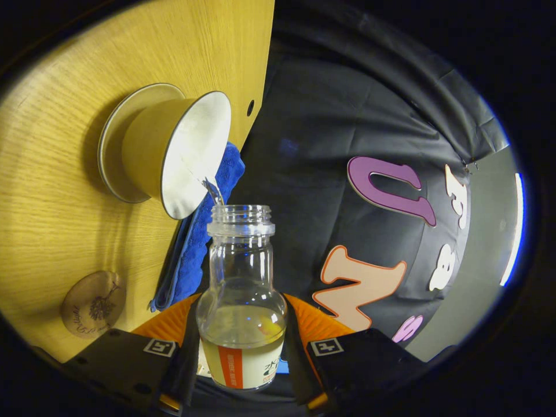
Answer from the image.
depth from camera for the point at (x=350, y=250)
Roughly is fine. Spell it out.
Twenty inches

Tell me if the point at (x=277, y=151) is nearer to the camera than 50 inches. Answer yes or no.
Yes

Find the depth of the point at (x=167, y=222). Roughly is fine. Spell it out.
Eleven inches

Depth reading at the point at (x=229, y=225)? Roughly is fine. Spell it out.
Four inches

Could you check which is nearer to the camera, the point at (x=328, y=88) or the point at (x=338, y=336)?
The point at (x=338, y=336)

